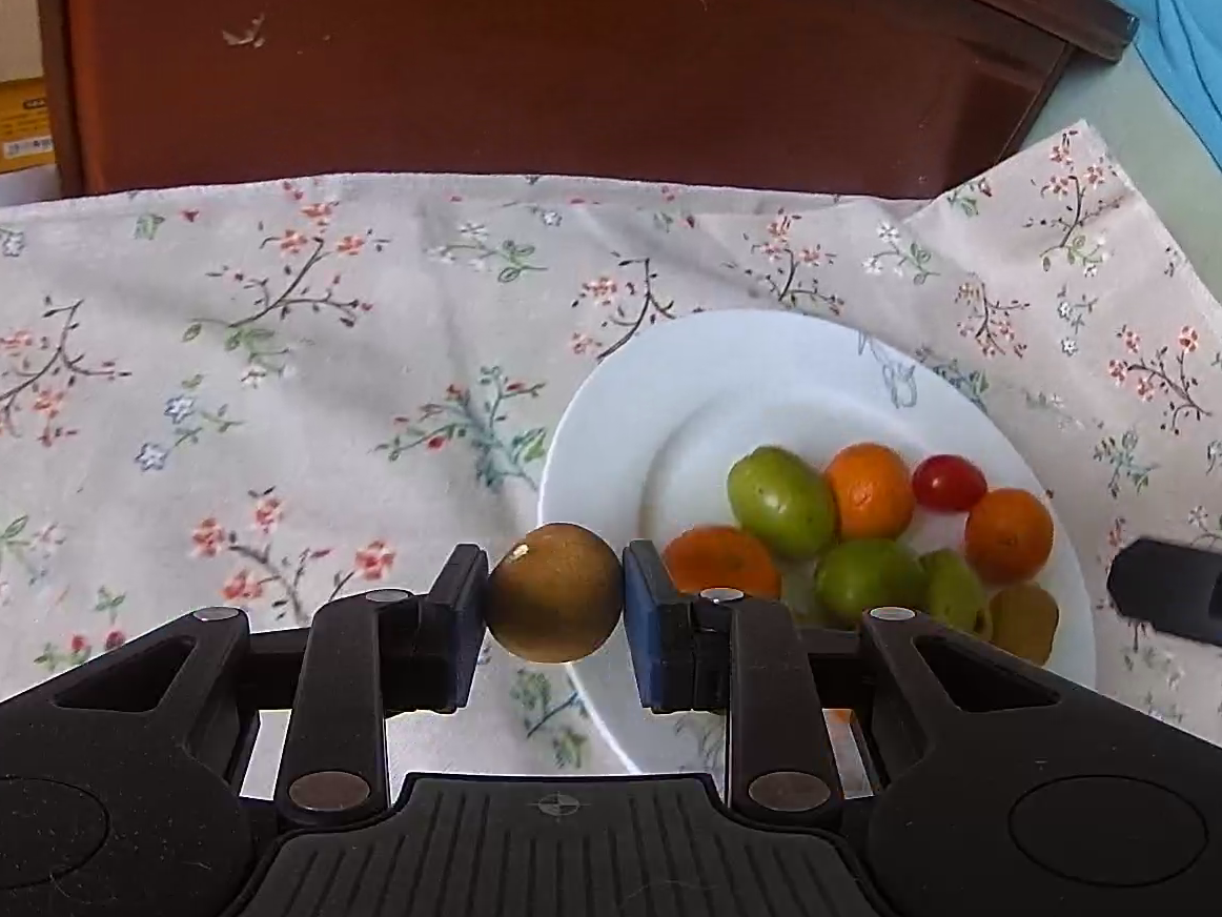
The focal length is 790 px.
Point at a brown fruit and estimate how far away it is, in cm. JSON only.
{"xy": [556, 589], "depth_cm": 13.7}
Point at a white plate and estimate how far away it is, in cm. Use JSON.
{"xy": [650, 436], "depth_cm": 23.9}
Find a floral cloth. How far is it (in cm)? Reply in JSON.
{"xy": [13, 442], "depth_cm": 18.7}
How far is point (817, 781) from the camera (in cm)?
6.2
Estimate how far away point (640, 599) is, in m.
0.121
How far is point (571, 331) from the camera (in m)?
0.269
